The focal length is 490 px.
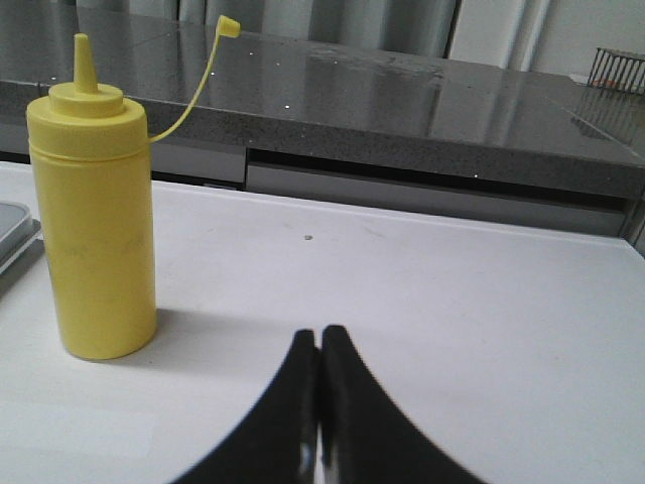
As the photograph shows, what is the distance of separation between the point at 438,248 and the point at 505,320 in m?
0.119

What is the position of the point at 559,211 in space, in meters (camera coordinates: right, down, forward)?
(0.288, -0.023, 0.600)

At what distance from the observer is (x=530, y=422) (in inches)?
13.14

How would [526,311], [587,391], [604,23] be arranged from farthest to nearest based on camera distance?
[604,23], [526,311], [587,391]

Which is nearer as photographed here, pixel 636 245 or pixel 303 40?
pixel 636 245

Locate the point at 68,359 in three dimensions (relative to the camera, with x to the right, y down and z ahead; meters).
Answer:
(-0.166, 0.085, 0.331)

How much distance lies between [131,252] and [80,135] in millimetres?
78

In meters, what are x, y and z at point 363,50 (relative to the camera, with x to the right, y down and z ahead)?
(0.091, -0.374, 1.039)

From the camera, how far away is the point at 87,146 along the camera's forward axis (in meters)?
0.264

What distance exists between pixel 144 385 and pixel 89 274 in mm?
80

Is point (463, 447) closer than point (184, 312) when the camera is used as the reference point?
Yes

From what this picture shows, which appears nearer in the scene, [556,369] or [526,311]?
[556,369]

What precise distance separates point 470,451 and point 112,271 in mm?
245

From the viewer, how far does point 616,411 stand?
0.352m

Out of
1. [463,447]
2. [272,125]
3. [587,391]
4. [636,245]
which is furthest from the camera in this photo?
[636,245]

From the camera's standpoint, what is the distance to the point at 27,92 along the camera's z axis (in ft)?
1.779

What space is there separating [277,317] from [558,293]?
0.276 metres

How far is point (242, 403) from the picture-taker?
318mm

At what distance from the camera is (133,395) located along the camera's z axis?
312 millimetres

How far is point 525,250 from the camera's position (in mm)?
549

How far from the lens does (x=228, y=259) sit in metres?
0.461

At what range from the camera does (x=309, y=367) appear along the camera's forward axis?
0.304 feet

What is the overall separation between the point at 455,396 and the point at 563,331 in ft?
0.474
